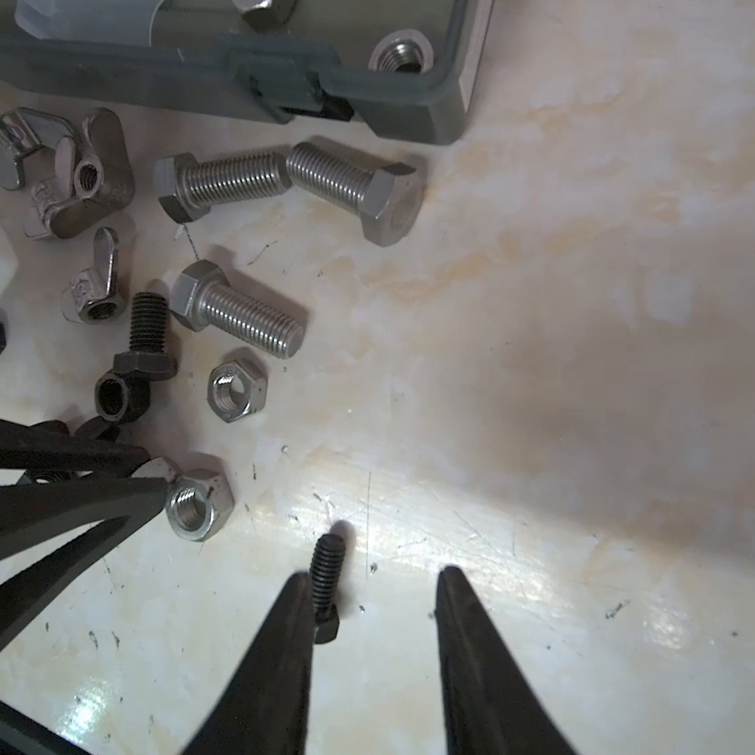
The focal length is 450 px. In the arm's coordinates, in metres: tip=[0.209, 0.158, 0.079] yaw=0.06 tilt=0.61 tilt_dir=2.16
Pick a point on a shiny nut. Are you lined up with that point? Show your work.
Shiny nut: at (197, 509)
Going straight down, the gripper lands at: (447, 508)
Gap right in the image ~ -0.106 m
Gap up in the image ~ -0.009 m
Image right, in the arm's axes = (cos(yaw), sin(yaw)) = (cos(0.06), sin(0.06)) = (0.998, 0.060)
Image up, in the arm's axes = (-sin(yaw), cos(yaw)) = (-0.060, 0.998)
Move = gap right * image right + gap up * image up = -0.106 * (0.998, 0.060) + (-0.009) * (-0.060, 0.998) = (-0.105, -0.015) m
New position = tip + move = (0.209, 0.158) + (-0.105, -0.015) = (0.104, 0.143) m
Length of the move = sqrt((-0.105)**2 + (-0.015)**2) = 0.106 m
Lined up (within 0.02 m)? 0.106 >= 0.02, so no
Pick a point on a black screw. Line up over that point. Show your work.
Black screw: at (331, 547)
Going straight down, the gripper lands at: (447, 508)
Gap right in the image ~ -0.042 m
Gap up in the image ~ -0.016 m
Image right, in the arm's axes = (cos(yaw), sin(yaw)) = (cos(0.06), sin(0.06)) = (0.998, 0.060)
Image up, in the arm's axes = (-sin(yaw), cos(yaw)) = (-0.060, 0.998)
Move = gap right * image right + gap up * image up = -0.042 * (0.998, 0.060) + (-0.016) * (-0.060, 0.998) = (-0.041, -0.018) m
New position = tip + move = (0.209, 0.158) + (-0.041, -0.018) = (0.168, 0.140) m
Length of the move = sqrt((-0.041)**2 + (-0.018)**2) = 0.045 m
Already lined up (within 0.02 m)? 0.045 >= 0.02, so no
